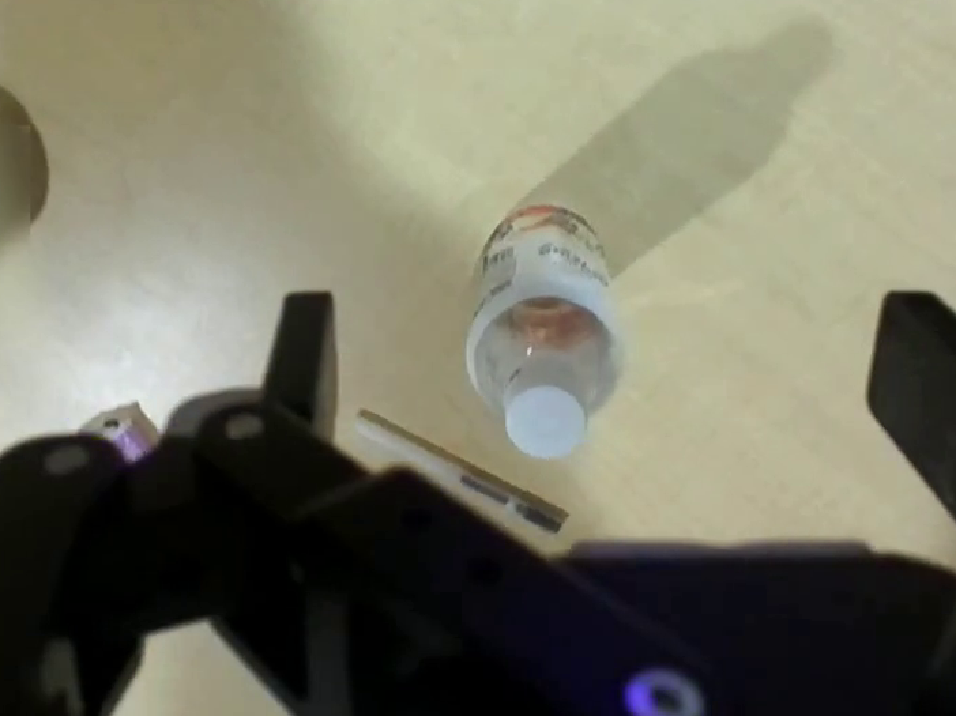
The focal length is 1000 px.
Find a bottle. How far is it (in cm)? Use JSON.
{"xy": [542, 336], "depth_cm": 39.8}
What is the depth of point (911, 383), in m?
0.150
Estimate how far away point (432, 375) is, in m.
0.589
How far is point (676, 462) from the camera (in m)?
0.588
